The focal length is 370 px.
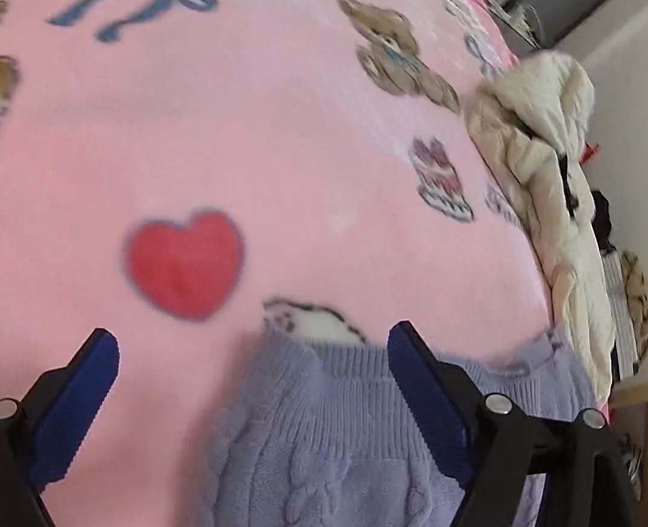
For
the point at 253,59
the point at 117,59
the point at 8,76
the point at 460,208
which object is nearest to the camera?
the point at 8,76

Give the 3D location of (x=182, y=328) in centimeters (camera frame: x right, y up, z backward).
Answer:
(-8.9, -4.3, -22.4)

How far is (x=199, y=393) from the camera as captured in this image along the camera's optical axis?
0.22 meters

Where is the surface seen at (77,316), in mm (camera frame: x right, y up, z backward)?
(-147, -35, -190)

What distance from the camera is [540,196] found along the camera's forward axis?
47.8 cm

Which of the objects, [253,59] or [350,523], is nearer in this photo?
[350,523]

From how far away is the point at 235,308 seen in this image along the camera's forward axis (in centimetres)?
24.8

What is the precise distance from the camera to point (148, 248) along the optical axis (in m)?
0.23

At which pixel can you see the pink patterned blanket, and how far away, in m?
(153,130), 0.252 m

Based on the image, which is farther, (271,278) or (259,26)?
(259,26)

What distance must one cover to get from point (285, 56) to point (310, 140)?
0.373ft

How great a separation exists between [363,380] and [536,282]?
0.36m

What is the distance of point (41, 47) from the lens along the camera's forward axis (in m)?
0.21

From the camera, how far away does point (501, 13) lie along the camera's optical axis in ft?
3.90

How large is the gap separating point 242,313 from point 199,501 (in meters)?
0.13

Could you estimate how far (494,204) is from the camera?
478mm

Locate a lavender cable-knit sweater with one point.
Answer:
(322, 463)

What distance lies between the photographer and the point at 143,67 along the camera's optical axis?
0.26m

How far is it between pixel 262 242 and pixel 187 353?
0.10m
